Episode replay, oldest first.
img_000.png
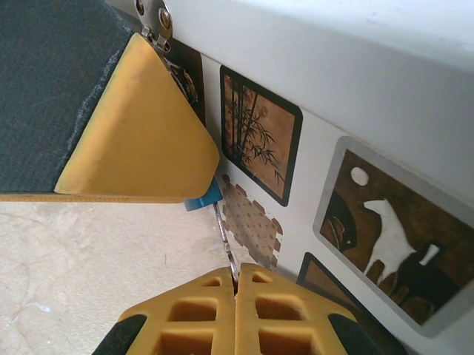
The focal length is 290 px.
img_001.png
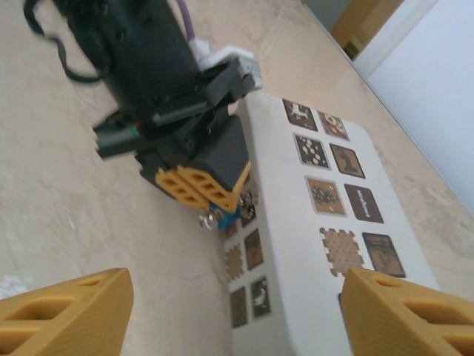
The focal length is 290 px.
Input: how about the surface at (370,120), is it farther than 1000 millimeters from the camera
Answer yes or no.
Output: No.
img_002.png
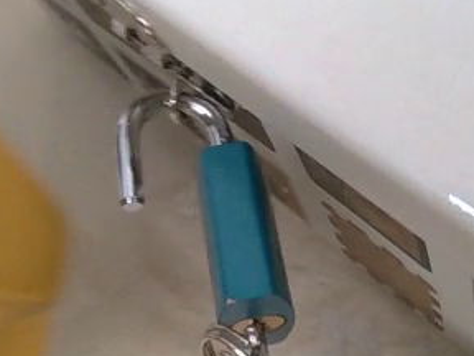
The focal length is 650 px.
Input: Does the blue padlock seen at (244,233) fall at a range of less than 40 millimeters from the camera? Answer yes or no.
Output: No.
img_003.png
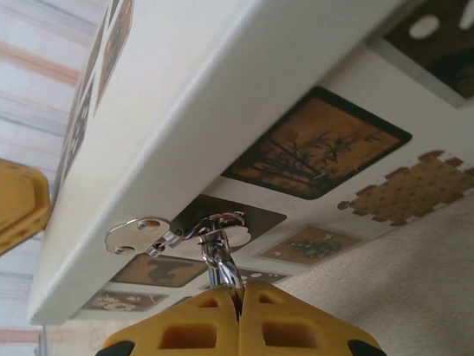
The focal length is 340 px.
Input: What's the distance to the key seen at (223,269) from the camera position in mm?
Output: Approx. 87 millimeters.
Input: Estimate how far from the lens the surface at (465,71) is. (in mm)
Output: Approx. 54 millimeters.
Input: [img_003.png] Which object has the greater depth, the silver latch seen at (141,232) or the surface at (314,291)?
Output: The surface at (314,291).
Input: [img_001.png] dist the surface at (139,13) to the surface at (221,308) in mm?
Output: Approx. 239 millimeters.
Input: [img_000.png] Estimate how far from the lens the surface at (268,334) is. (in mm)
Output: Approx. 60 millimeters.
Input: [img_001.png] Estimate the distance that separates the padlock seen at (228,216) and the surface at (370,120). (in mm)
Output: Approx. 451 millimeters.
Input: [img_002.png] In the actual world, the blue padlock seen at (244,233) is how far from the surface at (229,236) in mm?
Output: Approx. 2 millimeters.
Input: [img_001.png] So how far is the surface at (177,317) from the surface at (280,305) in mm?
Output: Approx. 105 millimeters.
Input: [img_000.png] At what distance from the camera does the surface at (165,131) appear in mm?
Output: Approx. 70 millimeters.
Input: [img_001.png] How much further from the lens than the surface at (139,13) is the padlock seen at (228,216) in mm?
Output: Approx. 79 millimeters.
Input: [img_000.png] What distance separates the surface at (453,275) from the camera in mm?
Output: Approx. 43 millimeters.
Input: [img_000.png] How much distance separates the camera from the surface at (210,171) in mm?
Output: Approx. 88 millimeters.
